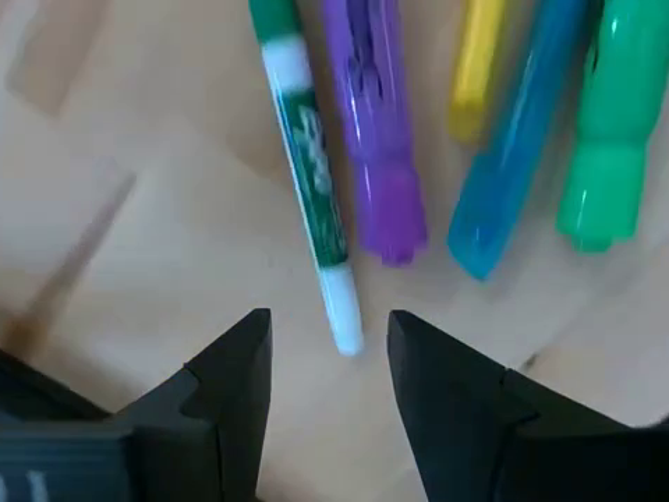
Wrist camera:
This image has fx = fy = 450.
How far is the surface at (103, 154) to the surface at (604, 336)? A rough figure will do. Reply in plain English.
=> That's roughly 17 centimeters.
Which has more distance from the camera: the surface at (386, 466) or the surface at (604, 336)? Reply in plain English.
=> It would be the surface at (386, 466).
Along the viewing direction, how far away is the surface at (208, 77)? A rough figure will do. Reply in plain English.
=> About 12 centimeters.
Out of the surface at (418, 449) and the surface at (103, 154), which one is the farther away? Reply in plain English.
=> Probably the surface at (103, 154).
